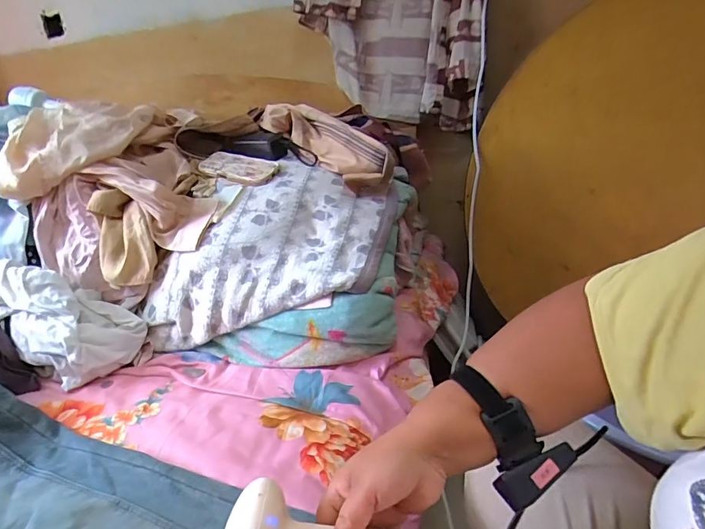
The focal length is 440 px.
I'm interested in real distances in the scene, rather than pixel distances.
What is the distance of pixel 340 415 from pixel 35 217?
2.232 feet

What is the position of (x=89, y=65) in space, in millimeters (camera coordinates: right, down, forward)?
(-829, -627, 1306)

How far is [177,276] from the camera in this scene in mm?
745

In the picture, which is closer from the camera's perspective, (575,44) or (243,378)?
(243,378)

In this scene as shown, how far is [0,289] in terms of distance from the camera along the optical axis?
67.0cm

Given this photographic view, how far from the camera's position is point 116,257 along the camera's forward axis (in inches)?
29.81

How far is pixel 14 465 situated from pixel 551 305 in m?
0.660

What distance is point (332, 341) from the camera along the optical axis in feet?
2.276

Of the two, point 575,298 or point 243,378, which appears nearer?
point 575,298

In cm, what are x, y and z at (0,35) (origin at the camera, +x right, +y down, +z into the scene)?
(-119.9, -78.2, 138.0)

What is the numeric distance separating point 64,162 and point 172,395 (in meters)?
0.493

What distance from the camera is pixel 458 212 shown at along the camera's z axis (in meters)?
1.337

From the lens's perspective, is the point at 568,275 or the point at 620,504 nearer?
the point at 620,504

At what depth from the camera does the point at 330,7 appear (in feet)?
4.016

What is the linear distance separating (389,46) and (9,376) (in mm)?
1209

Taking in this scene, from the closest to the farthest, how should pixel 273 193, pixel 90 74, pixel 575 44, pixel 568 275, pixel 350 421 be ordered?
pixel 350 421 < pixel 273 193 < pixel 575 44 < pixel 568 275 < pixel 90 74

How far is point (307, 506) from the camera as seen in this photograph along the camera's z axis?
0.495 metres

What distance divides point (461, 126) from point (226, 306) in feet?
2.794

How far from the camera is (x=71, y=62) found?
4.366 ft

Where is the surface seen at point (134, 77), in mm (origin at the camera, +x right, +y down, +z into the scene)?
(-643, -552, 1235)

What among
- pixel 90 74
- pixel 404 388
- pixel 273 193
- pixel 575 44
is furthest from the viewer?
pixel 90 74

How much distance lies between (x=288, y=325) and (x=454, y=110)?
0.814m

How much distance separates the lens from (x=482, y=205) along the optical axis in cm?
109.0
